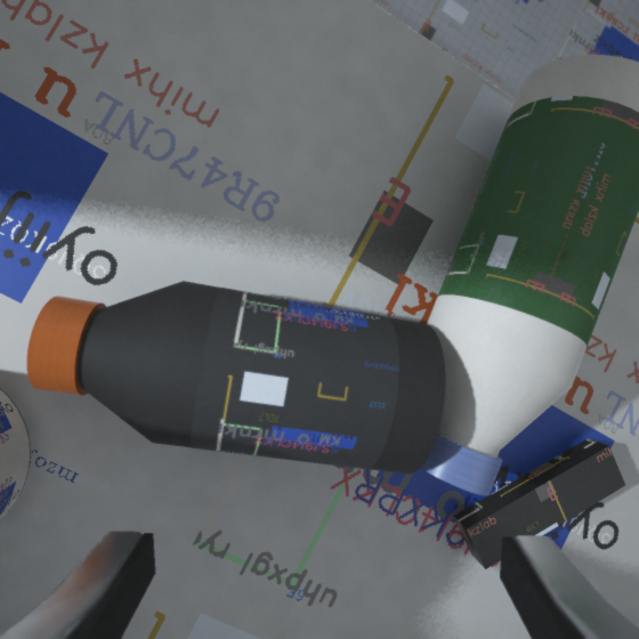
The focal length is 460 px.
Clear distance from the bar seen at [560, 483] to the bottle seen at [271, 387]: 1.8 inches
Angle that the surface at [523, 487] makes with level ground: 89°
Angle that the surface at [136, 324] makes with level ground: 42°
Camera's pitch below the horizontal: 81°
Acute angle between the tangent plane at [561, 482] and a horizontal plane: 1°
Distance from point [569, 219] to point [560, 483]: 4.4 inches
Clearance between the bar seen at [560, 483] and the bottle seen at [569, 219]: 0.9 inches
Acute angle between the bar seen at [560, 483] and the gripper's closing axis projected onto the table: 26°
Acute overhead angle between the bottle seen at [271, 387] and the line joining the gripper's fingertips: 10°
